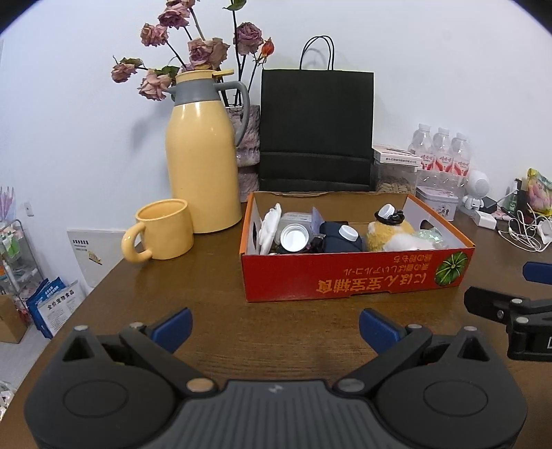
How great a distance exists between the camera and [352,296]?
320 millimetres

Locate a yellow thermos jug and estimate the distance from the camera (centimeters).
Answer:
(202, 155), 41.9 centimeters

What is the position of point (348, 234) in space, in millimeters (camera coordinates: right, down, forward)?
(105, -22, 367)

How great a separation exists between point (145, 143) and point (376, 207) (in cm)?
69.8

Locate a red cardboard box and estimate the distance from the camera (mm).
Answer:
(352,276), 298 mm

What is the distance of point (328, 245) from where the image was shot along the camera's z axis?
1.133 ft

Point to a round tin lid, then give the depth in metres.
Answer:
[294, 237], 0.373 metres

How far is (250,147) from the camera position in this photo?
22.07 inches

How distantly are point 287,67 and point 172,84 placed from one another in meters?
0.298

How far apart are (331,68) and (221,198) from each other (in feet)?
1.433

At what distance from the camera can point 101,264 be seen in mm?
968

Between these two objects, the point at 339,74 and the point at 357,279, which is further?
the point at 339,74

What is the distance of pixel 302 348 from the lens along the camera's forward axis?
254 mm

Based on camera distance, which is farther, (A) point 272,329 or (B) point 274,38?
(B) point 274,38

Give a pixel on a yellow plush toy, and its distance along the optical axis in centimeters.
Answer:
(390, 231), 34.8 centimeters

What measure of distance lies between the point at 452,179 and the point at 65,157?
4.563 ft

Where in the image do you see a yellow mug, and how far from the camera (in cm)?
[162,230], 38.1 cm

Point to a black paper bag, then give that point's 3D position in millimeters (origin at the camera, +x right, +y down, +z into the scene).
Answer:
[316,128], at (88, -269, 519)

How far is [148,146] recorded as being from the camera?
0.695m

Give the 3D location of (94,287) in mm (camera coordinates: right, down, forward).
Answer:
(-940, 193, 1066)

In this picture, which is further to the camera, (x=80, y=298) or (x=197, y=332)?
(x=80, y=298)

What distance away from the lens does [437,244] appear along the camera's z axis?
1.085ft

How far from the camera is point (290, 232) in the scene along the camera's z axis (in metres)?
0.378
